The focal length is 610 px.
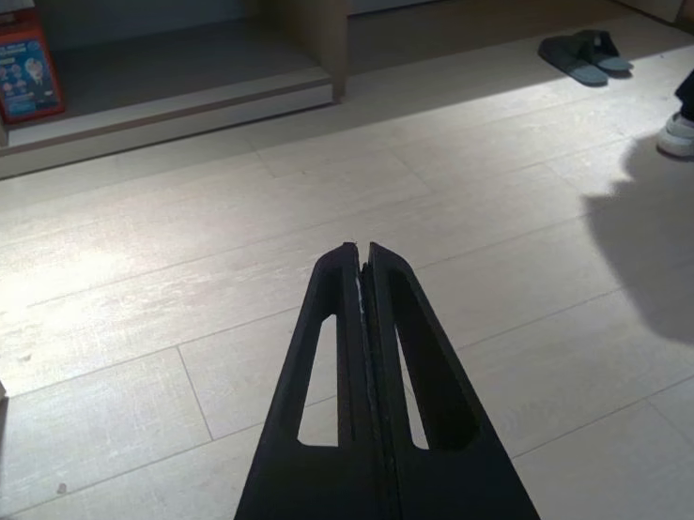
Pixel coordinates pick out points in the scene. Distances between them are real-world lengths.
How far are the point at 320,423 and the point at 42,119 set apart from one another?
39.54 inches

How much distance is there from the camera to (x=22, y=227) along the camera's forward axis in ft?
3.897

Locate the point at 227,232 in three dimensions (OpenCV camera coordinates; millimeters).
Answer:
(-235, -55, 1196)

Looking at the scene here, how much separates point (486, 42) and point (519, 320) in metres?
1.177

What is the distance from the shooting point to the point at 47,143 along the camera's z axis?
131.1cm

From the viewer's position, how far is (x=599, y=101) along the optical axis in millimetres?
1653

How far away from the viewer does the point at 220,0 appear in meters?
1.780

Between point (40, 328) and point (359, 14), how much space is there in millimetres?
1525

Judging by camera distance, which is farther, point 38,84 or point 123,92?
point 123,92

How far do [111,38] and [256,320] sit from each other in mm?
1115

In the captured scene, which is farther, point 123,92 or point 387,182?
point 123,92

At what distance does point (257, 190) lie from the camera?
131.1cm

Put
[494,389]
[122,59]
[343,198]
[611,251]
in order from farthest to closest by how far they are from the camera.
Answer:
[122,59], [343,198], [611,251], [494,389]

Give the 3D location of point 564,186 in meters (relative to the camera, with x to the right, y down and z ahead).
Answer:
(0.465, -0.157, 1.345)

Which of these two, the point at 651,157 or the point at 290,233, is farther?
the point at 651,157

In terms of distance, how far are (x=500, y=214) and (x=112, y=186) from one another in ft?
2.706

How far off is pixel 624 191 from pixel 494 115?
393mm

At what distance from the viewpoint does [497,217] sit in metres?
1.257

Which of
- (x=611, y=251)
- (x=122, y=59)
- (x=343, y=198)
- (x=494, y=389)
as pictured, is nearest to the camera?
(x=494, y=389)

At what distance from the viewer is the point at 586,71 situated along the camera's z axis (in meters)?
1.755

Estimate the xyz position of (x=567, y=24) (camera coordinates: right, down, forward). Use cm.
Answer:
(70.3, -75.0, 202.8)

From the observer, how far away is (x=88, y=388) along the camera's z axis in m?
0.900

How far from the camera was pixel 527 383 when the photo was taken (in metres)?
0.937
